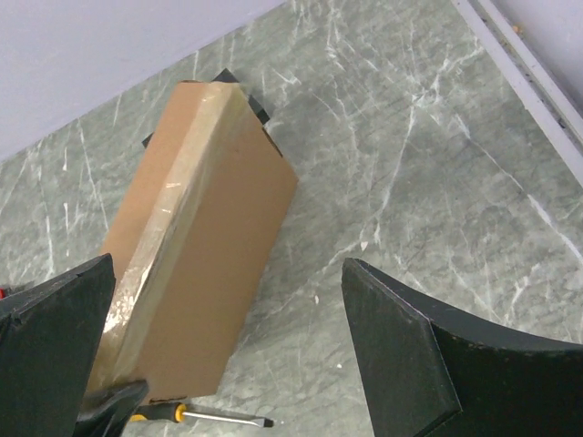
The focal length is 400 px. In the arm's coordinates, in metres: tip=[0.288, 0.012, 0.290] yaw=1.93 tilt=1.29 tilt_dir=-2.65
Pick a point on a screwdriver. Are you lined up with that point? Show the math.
Screwdriver: pixel (169, 411)
Spot straight below the gripper: (360, 336)
Gap right in the image ≈ -0.203 m
Gap up in the image ≈ -0.071 m
Image right, in the arm's axes = (cos(yaw), sin(yaw)) = (cos(1.93), sin(1.93)) = (-0.352, 0.936)
Image up, in the arm's axes = (-sin(yaw), cos(yaw)) = (-0.936, -0.352)
Move = gap right * image right + gap up * image up = -0.203 * (-0.352, 0.936) + (-0.071) * (-0.936, -0.352) = (0.138, -0.165) m
Target = tip + move = (0.288, 0.012) + (0.138, -0.165) = (0.426, -0.153) m
Length of the move = sqrt(0.138^2 + (-0.165)^2) = 0.215 m
Lined up (within 0.02 m)? 0.215 >= 0.02, so no
